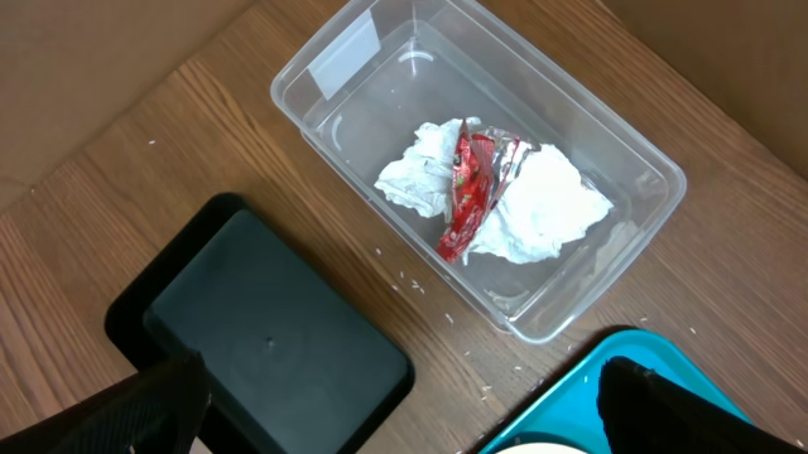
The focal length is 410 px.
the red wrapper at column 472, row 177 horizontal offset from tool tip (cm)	6.3 to the right
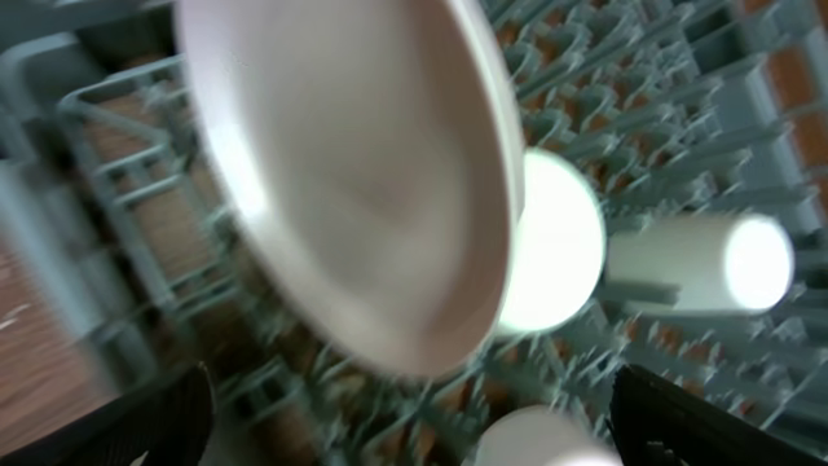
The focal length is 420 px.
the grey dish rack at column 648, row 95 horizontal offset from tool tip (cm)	20.2 to the right
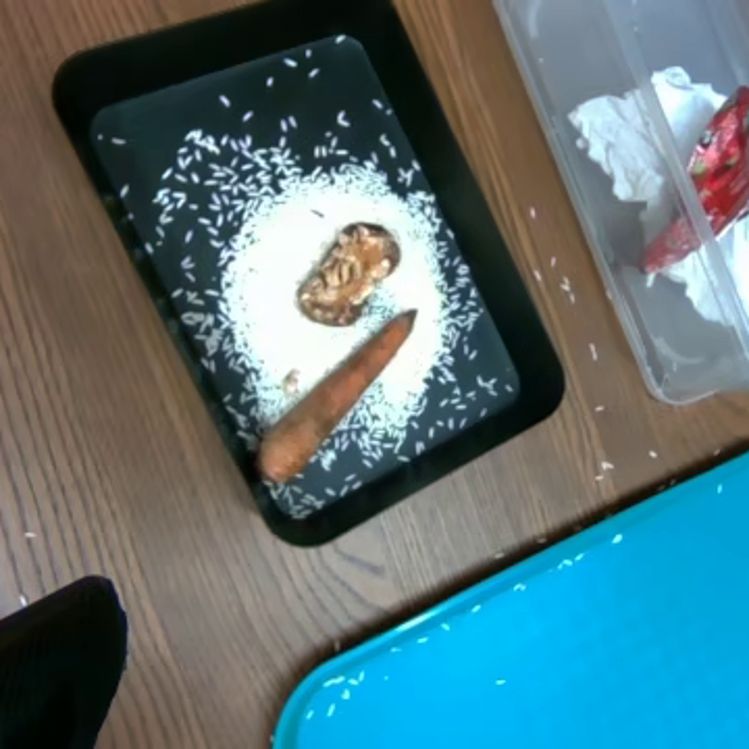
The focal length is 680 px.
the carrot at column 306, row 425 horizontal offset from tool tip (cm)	7.5 to the left
